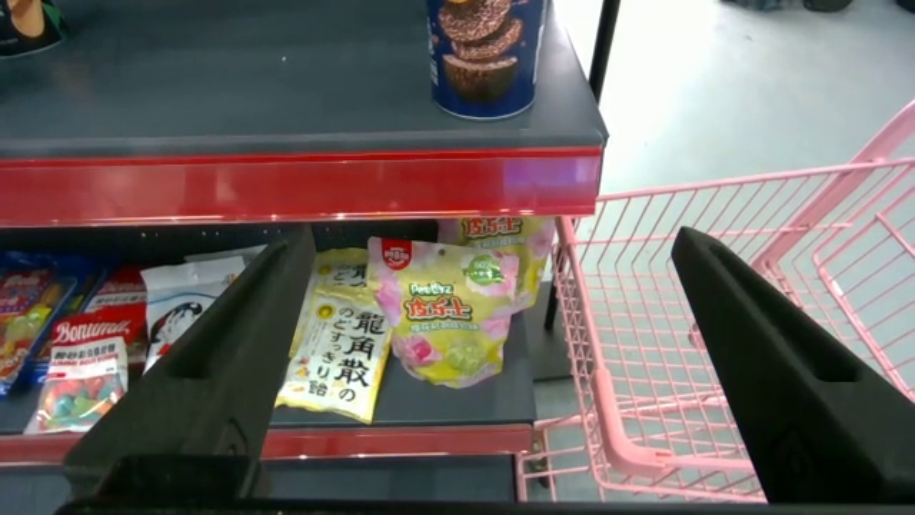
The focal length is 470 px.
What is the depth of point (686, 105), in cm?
208.3
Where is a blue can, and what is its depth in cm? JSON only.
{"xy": [483, 30], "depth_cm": 24.1}
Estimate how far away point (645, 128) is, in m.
1.992
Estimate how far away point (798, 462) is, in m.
0.076
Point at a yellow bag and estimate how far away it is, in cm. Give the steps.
Position in the image: (443, 286)
Edge pixels: (380, 309), (509, 321)
Span in pixels = √((509 - 380)² + (321 - 309)²) = 130 px
Real span ≈ 15.7 cm
Depth = focal length × real span / span in pixels = 470 × 15.7 / 130 = 56.8 cm
